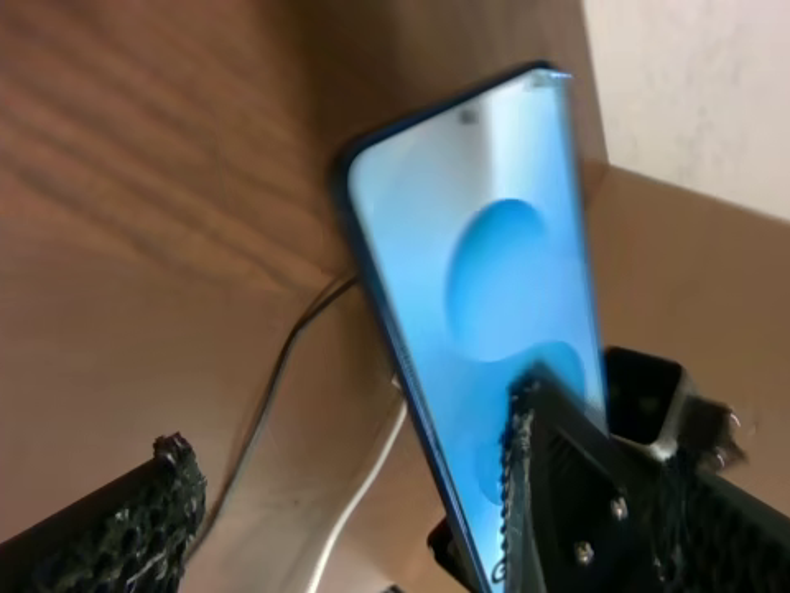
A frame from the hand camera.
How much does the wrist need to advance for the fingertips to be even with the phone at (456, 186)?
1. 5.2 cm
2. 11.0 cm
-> 1
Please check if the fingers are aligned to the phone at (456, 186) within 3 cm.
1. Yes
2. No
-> 2
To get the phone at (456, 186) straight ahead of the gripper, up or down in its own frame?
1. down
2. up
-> 2
